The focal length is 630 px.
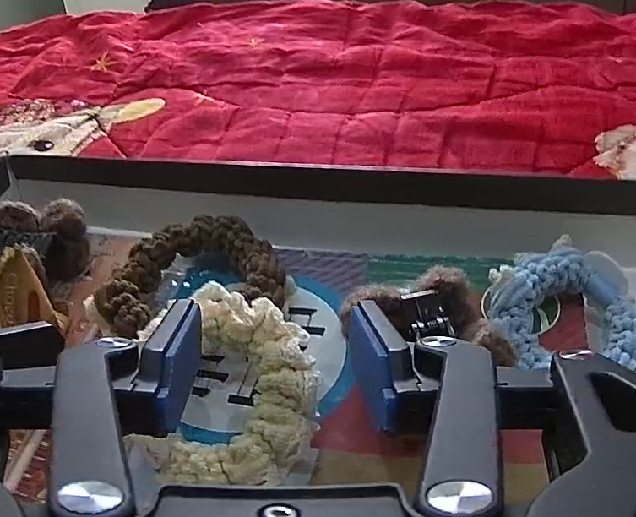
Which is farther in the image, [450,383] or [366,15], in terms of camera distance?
[366,15]

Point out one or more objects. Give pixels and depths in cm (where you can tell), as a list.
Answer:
- cream crocheted ring (266, 390)
- blue crocheted ring (569, 306)
- brown braided ring (181, 263)
- red quilt (409, 69): 42.1 cm

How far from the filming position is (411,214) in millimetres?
250

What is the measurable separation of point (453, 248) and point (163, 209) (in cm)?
12.9

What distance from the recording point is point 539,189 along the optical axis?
23.4 cm

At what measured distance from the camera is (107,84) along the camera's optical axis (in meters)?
0.46

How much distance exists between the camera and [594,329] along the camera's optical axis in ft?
0.68

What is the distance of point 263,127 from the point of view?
14.63 inches

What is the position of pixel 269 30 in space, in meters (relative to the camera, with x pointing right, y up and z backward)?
(-0.040, 0.190, -0.503)

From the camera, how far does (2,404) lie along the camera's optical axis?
0.08 meters

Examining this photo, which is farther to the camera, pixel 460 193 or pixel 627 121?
pixel 627 121

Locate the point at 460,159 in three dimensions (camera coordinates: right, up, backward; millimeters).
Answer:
(76, 51, -325)

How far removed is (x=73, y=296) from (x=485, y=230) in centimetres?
17.0

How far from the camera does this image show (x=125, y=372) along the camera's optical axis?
0.10 metres

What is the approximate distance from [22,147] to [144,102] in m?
0.09

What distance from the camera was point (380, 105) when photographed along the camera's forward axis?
38.4 centimetres

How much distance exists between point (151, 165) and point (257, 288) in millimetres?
88
